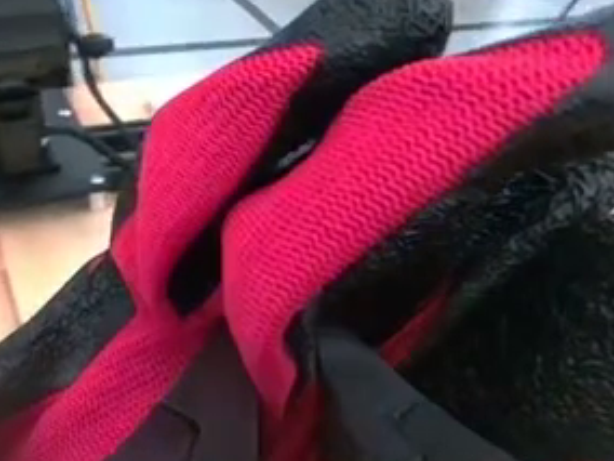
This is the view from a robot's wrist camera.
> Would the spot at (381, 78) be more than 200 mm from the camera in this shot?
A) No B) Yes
A
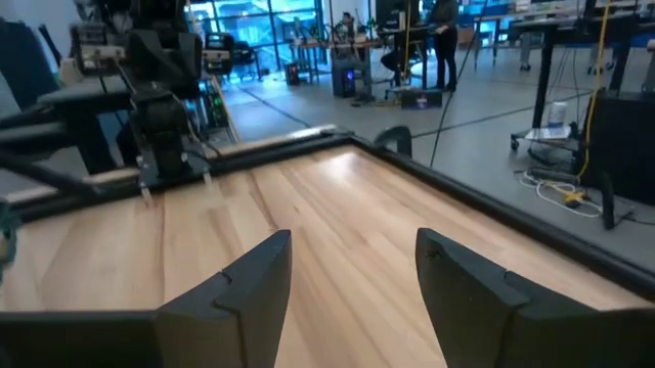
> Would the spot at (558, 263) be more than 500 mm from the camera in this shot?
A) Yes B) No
B
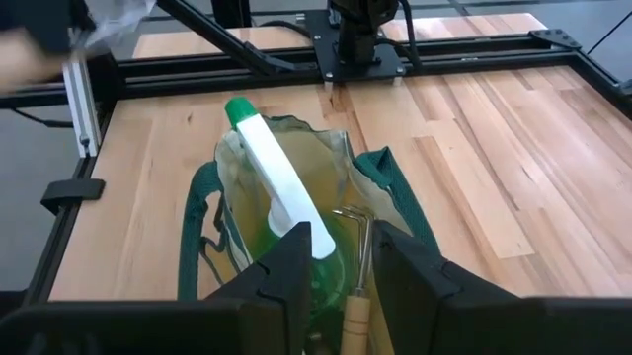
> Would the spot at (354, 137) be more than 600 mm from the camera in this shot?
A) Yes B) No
B
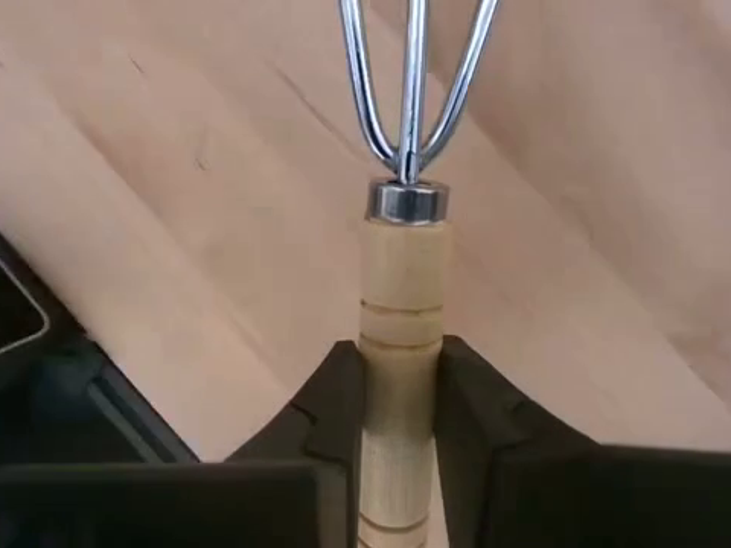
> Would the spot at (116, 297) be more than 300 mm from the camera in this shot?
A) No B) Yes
A
